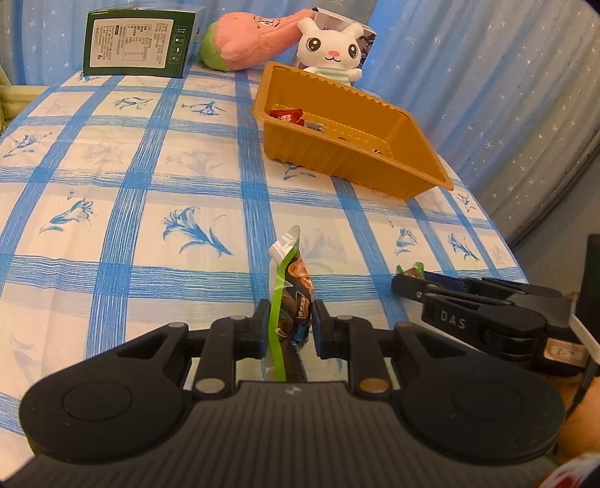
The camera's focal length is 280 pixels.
The camera is separated from the point at [414, 307] by 0.251 metres.
The camera is separated from the green box located at [139, 41] by 0.332 metres.
The camera is separated from the white rabbit plush located at [332, 49] by 0.418 metres.
